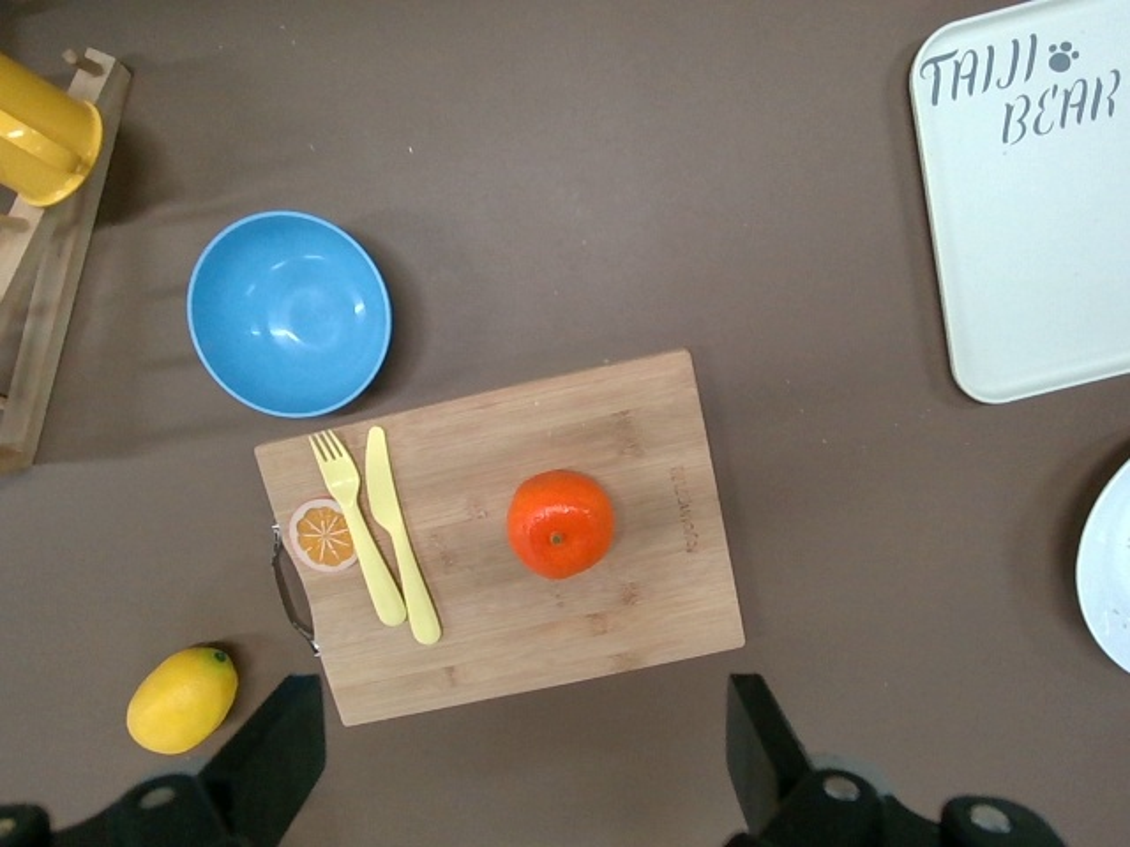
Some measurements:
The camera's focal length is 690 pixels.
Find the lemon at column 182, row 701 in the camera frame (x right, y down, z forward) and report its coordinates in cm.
(-28.9, 20.2, 50.6)
